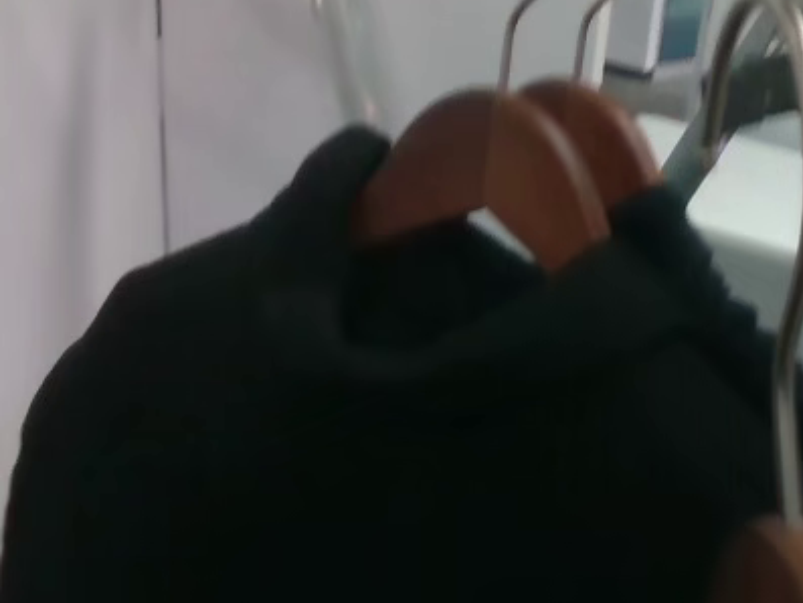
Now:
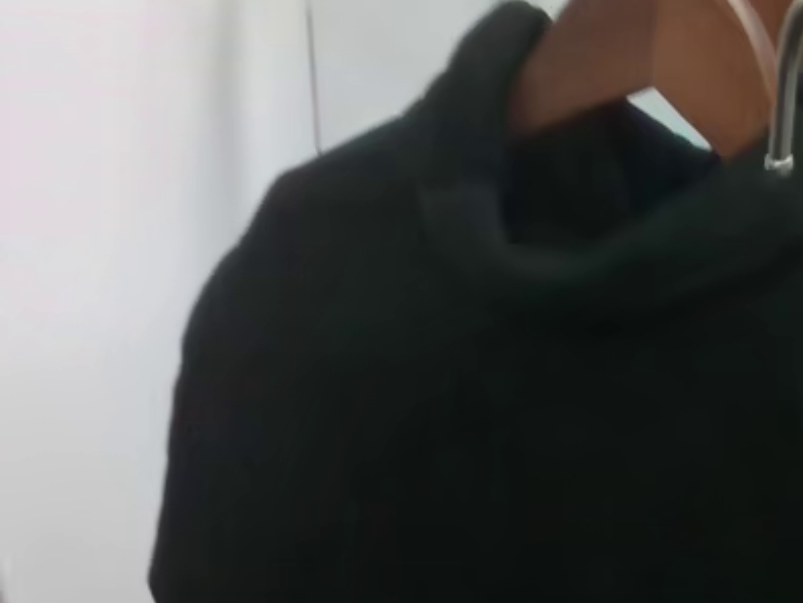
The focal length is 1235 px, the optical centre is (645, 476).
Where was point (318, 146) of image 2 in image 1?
[166, 250]
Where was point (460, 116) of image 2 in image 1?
[305, 228]
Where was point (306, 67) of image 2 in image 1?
[157, 171]
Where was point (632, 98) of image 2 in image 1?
[471, 215]
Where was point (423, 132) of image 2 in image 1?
[270, 242]
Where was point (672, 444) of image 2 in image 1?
[505, 532]
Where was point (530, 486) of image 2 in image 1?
[370, 575]
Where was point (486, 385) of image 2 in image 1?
[328, 479]
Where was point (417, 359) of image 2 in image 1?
[261, 454]
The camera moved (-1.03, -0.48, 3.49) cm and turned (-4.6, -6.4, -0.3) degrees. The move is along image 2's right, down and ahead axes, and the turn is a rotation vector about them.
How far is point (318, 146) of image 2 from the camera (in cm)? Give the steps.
Same point in image 1: (166, 250)
Lens distortion: small
Without the rotation = (166, 250) rotated by (4.6, 6.4, 0.3) degrees = (313, 154)
Shift in y = 154 - 146 = 8 px, too small to triangulate
Estimated depth ≈ 116.3 cm
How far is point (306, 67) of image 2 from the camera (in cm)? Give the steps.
Same point in image 1: (157, 171)
Lens distortion: small
Without the rotation = (157, 171) rotated by (4.6, 6.4, 0.3) degrees = (303, 75)
Shift in y = 75 - 67 = 8 px, too small to triangulate
Estimated depth ≈ 112.1 cm
